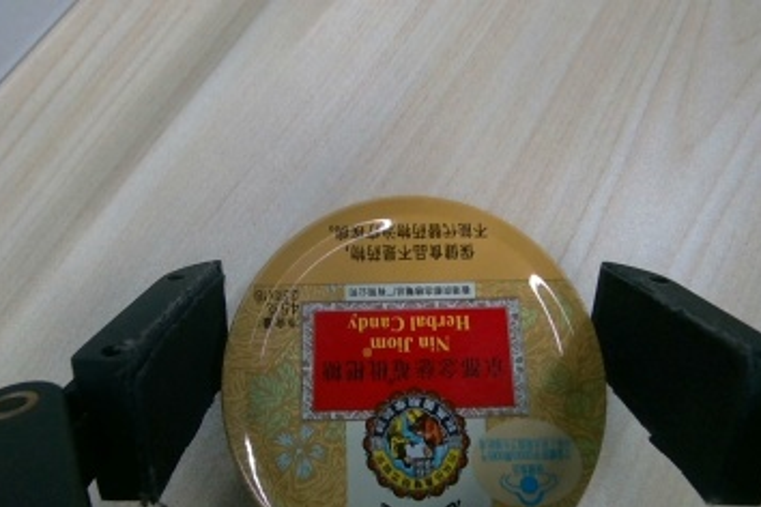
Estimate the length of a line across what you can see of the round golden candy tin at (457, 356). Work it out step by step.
True size: about 6.8 cm
Endpoints: (226, 356), (600, 356)
Apparent size = 600 - 226 = 374 px
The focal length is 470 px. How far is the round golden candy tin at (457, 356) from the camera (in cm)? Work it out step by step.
Depth = focal length * true size / apparent size = 470 * 6.8 / 374 = 8.5 cm
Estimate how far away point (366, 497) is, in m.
0.08
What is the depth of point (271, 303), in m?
0.09
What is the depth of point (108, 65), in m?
0.13
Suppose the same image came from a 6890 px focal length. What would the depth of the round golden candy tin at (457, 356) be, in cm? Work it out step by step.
Depth = focal length * true size / apparent size = 6890 * 6.8 / 374 = 125.3 cm
